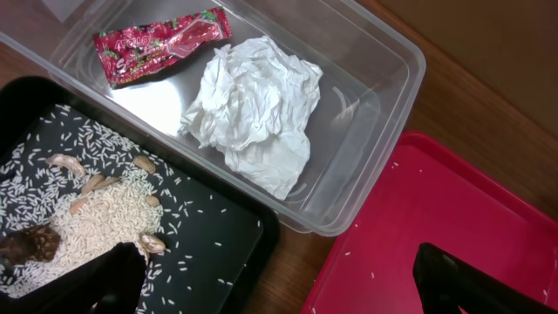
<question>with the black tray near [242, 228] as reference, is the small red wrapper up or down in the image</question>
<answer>Up</answer>
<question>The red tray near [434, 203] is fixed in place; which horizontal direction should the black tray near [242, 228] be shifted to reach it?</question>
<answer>Right</answer>
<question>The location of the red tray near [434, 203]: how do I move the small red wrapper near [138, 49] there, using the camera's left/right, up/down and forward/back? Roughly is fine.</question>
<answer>333mm right, 167mm down and 52mm forward</answer>
